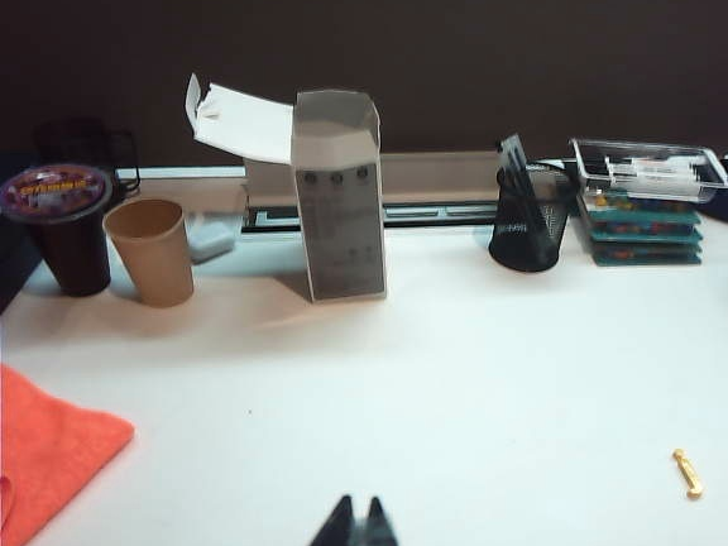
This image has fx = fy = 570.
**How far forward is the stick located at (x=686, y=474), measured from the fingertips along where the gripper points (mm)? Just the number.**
268

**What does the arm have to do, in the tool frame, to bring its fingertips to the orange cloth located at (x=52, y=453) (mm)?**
269 left / 242 down / 255 forward

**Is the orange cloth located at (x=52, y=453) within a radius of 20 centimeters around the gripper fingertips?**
no

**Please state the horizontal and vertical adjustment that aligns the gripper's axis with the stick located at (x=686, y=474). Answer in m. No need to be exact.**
0.22 right / 0.27 down

